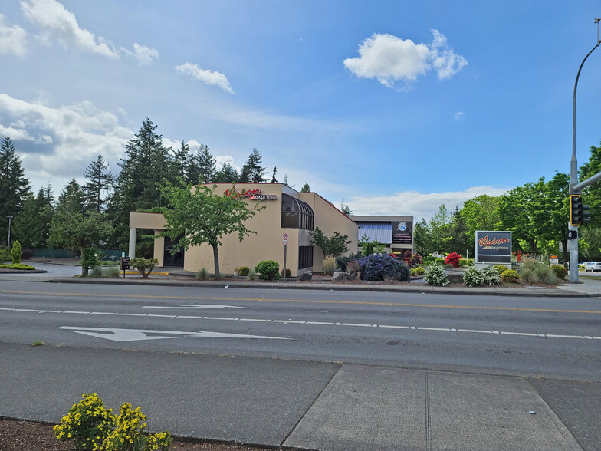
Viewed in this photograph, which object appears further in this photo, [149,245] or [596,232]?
[596,232]

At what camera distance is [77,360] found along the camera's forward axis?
22.8ft

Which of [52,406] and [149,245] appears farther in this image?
[149,245]

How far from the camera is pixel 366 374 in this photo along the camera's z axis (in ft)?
20.4

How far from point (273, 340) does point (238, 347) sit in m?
0.87

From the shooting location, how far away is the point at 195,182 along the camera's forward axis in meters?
71.6

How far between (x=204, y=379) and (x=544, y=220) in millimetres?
42302

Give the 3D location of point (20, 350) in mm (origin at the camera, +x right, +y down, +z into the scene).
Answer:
(-4995, 2234, 7695)

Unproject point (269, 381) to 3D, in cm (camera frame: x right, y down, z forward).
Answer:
(-42, 211, 584)

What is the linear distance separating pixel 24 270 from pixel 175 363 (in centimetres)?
3180

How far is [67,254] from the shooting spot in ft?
203

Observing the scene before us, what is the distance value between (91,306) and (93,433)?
37.8 feet

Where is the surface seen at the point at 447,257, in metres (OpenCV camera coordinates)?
(16.12, 3.49, 47.41)

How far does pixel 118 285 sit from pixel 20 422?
720 inches

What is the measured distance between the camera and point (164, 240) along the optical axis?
36.2 m

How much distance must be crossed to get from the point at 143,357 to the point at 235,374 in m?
2.00

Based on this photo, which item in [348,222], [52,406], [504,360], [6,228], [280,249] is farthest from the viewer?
[6,228]

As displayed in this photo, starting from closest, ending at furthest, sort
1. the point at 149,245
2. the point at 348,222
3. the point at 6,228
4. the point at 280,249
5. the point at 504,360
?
the point at 504,360 → the point at 280,249 → the point at 348,222 → the point at 149,245 → the point at 6,228

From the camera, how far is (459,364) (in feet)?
23.5

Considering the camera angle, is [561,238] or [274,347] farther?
[561,238]

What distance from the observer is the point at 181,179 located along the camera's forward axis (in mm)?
24734

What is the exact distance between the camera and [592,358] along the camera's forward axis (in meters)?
7.54

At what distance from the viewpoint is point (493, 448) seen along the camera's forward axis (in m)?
3.94
